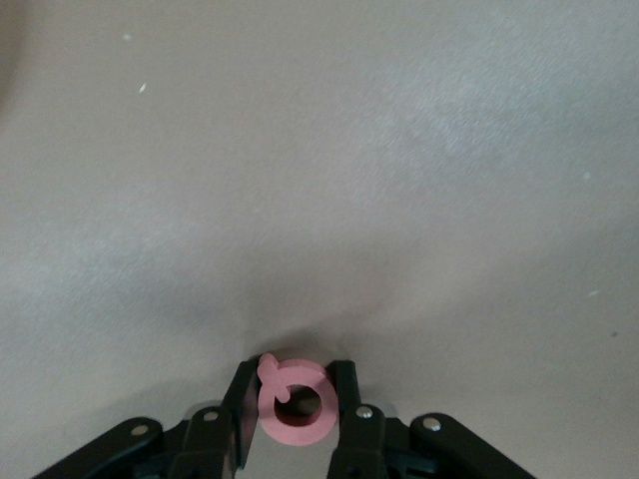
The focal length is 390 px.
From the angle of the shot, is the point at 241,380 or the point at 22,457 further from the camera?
the point at 22,457

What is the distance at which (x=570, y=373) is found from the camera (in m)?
0.15

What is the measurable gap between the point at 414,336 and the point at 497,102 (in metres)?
0.10

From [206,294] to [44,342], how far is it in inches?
2.94

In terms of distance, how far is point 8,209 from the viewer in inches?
6.31

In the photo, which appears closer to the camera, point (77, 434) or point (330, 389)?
point (330, 389)

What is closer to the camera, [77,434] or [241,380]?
[241,380]

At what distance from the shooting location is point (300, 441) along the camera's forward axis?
0.14m

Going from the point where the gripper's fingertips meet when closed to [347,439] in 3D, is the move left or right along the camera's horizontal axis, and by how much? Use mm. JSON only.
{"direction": "right", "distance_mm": 18}

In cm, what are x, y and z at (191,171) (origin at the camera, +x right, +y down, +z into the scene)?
(-5.2, -2.8, 15.4)

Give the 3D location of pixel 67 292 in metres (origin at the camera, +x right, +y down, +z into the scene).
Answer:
(-0.107, 0.022, 0.161)

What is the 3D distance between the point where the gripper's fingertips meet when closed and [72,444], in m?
0.10

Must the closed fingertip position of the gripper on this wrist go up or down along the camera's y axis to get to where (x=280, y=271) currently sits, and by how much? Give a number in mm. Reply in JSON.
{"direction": "up", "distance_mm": 47}

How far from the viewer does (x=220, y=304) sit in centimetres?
15.8

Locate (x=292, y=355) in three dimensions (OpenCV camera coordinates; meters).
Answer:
(-0.012, 0.047, 0.158)

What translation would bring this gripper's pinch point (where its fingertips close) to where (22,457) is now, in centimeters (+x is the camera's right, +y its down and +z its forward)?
(-12.1, 3.5, 0.5)

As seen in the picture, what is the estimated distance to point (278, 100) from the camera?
15.1cm

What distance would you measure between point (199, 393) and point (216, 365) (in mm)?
15

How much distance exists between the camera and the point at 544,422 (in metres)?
0.15

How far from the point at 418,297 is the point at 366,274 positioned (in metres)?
0.02

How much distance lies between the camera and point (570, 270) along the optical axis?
0.15m

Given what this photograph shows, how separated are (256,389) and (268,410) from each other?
10mm

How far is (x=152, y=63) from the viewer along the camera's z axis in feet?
0.50

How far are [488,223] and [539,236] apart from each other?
0.80 inches

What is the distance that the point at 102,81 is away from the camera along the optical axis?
15.4cm
